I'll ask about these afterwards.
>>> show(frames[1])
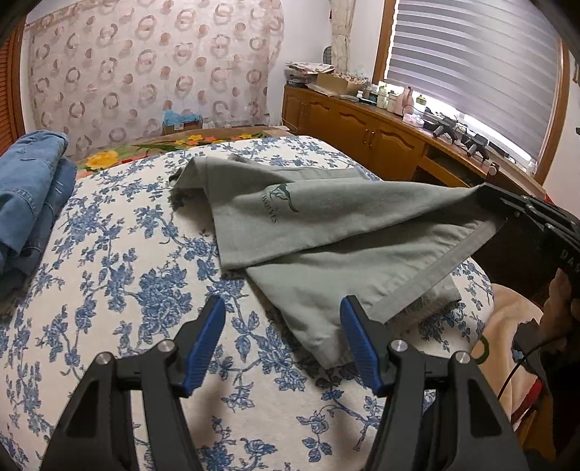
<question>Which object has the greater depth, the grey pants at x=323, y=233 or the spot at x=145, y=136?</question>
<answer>The spot at x=145, y=136</answer>
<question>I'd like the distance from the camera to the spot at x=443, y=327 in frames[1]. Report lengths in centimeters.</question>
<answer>16.8 cm</answer>
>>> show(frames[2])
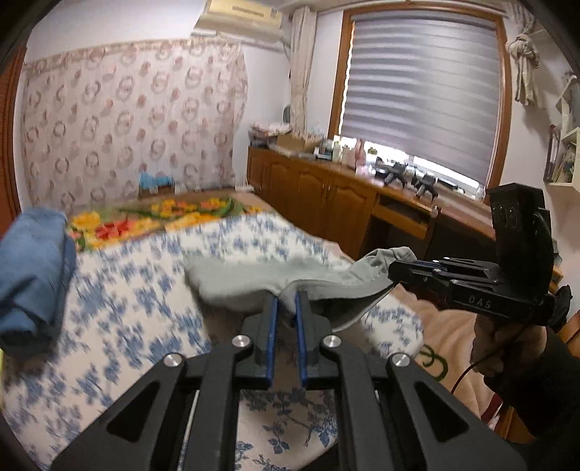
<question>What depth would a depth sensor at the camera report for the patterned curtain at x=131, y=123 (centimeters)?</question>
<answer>135.8 cm</answer>
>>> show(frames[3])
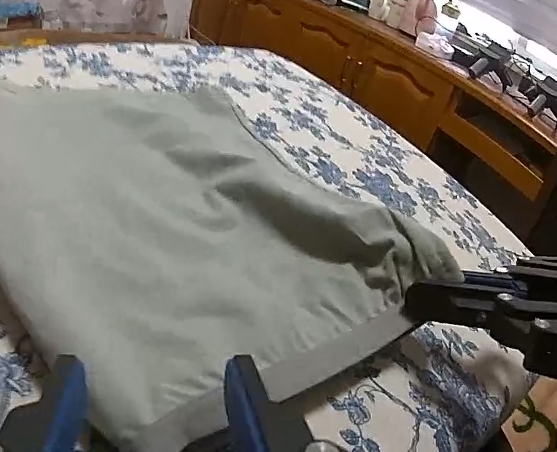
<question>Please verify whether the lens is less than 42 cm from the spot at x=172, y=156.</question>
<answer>Yes</answer>
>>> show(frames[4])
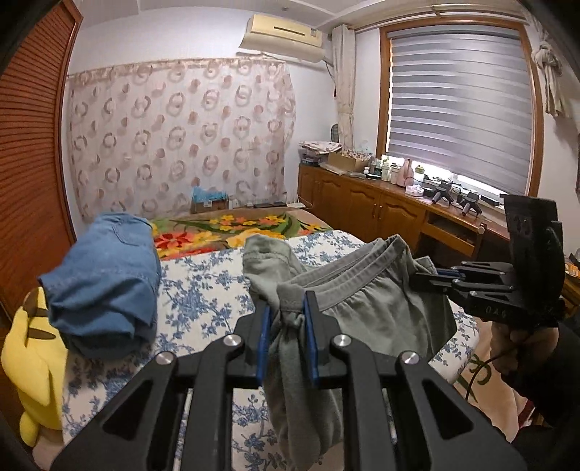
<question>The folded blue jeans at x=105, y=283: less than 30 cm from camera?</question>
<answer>Yes</answer>
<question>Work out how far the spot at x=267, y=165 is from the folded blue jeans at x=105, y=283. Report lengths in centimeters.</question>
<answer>213.5 cm</answer>
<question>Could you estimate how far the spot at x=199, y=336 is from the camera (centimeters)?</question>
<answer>27.7 cm</answer>
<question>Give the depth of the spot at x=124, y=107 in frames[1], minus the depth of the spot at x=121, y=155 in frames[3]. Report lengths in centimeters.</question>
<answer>104.2 cm</answer>
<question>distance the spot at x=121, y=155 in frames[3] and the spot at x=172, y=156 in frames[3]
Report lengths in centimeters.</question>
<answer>3.2 cm</answer>
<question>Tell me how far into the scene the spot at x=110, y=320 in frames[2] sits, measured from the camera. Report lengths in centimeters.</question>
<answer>22.3 cm</answer>
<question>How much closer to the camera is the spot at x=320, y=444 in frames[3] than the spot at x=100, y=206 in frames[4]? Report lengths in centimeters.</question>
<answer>142.7 cm</answer>
